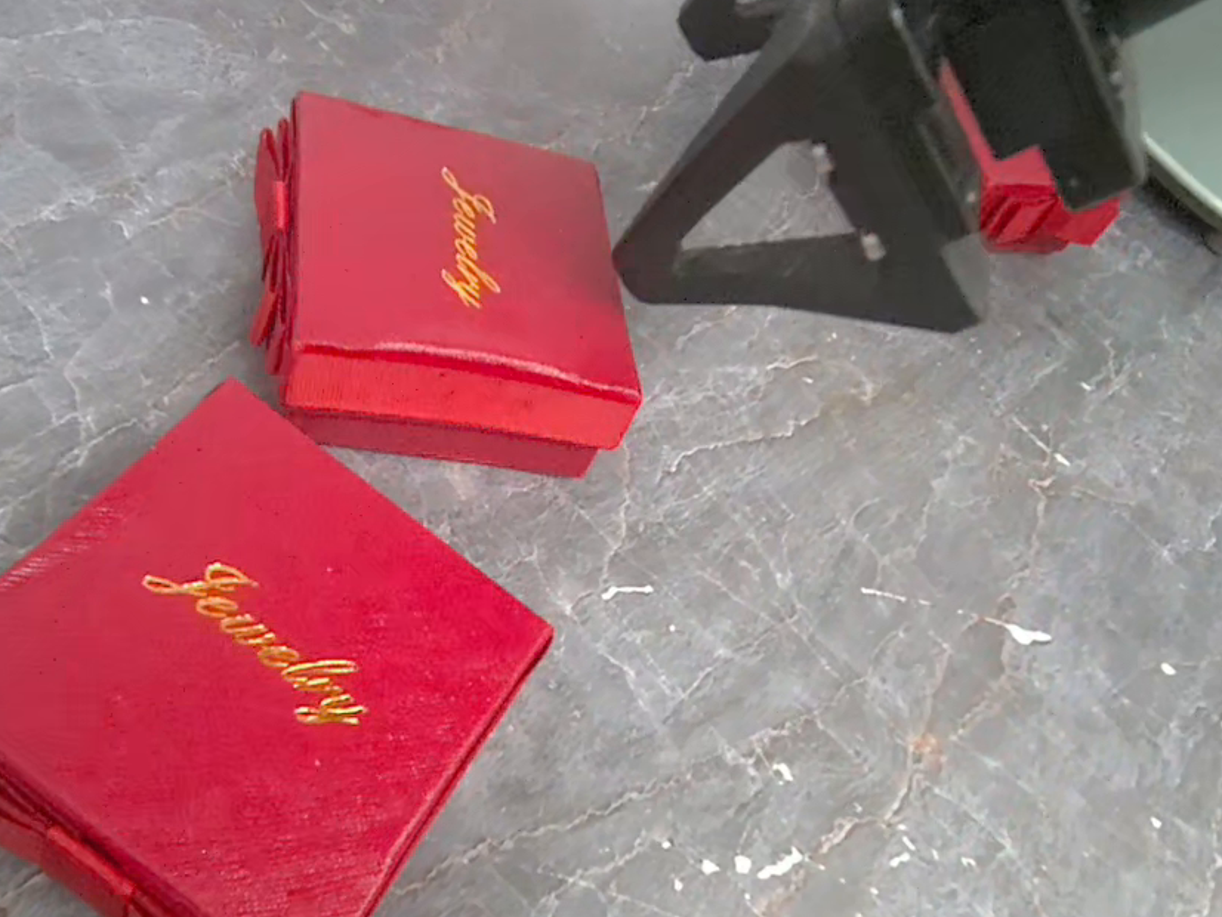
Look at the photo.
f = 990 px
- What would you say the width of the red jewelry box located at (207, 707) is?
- I'd estimate 82 mm.
